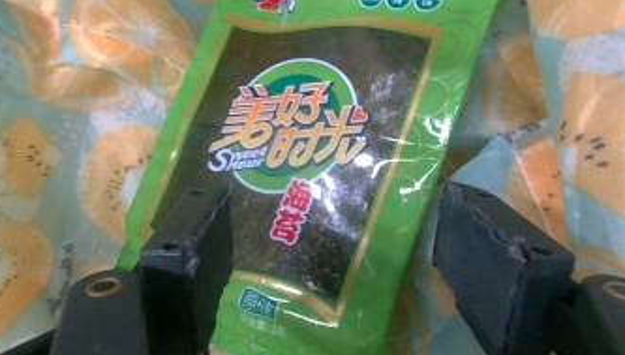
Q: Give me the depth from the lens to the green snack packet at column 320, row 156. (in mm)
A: 132 millimetres
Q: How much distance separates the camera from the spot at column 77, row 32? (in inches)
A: 5.5 inches
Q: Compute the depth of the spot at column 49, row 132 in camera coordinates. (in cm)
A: 14.6 centimetres
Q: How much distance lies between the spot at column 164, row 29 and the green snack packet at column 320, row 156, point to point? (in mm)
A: 81 millimetres
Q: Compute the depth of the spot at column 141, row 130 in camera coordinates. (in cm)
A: 16.0 centimetres
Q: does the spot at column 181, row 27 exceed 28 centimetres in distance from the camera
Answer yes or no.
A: no
